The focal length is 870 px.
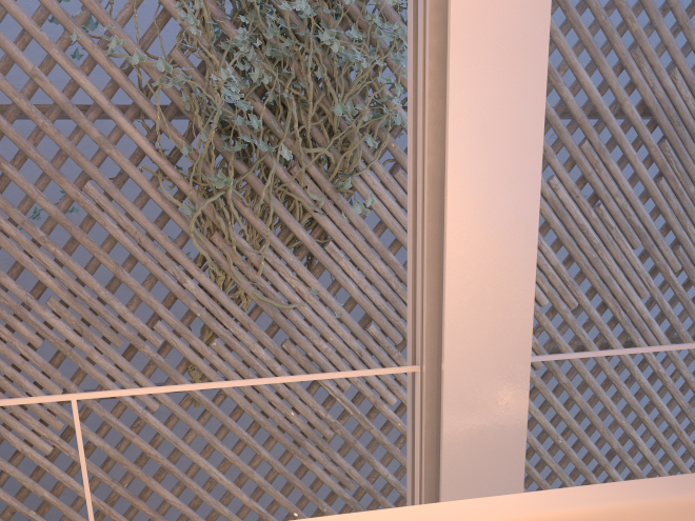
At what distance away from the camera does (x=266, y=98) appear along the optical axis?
3.03 meters

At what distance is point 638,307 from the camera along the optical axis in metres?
3.55

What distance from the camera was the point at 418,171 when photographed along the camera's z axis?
5.00 ft

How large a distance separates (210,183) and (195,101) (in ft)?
0.68

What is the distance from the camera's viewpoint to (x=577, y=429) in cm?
345

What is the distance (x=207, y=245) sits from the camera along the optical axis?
2881mm

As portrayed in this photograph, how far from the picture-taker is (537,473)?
11.1 ft

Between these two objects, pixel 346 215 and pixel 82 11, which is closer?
pixel 82 11

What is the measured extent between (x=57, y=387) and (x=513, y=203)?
5.63 ft

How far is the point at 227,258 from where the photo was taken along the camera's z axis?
9.51 ft

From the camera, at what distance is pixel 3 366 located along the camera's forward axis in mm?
2621

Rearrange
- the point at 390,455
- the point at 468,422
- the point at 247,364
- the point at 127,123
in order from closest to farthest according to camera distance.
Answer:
1. the point at 468,422
2. the point at 127,123
3. the point at 247,364
4. the point at 390,455

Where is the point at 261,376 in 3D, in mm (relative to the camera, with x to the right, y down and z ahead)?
(-277, 349, 2947)

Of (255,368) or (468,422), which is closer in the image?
(468,422)

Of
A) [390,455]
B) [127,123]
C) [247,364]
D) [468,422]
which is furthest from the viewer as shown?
[390,455]

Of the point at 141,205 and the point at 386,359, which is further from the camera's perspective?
the point at 386,359

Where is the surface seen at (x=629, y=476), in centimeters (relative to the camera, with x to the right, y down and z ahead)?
(118, 84, 365)

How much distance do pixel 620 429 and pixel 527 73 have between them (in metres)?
3.91

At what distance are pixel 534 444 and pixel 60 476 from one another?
5.78ft

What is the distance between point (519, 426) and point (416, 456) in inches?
7.2

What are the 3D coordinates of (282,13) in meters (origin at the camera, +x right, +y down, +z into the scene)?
(-0.19, -0.64, 3.00)

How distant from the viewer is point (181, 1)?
289 cm

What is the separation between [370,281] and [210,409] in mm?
688
